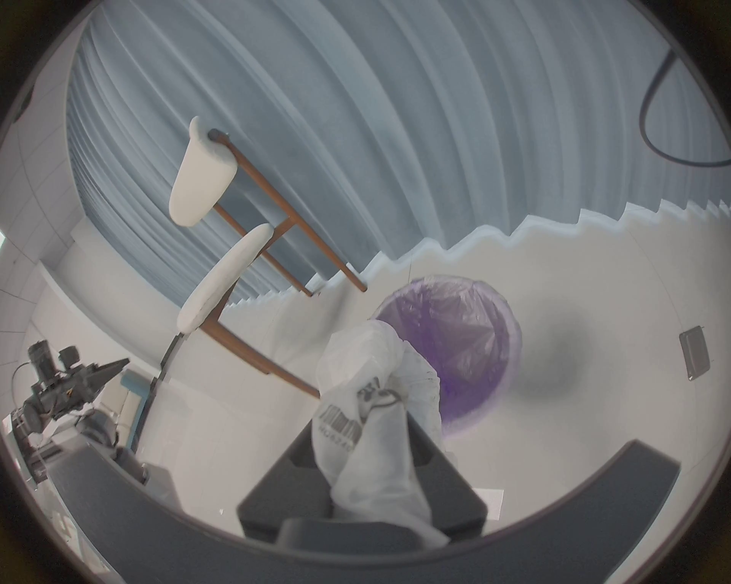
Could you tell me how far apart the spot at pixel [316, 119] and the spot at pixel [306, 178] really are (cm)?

20.4cm

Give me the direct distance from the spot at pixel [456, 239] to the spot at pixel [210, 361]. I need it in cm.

165.8cm

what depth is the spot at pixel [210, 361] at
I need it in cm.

114.7cm

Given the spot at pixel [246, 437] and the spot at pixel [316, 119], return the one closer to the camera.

the spot at pixel [316, 119]

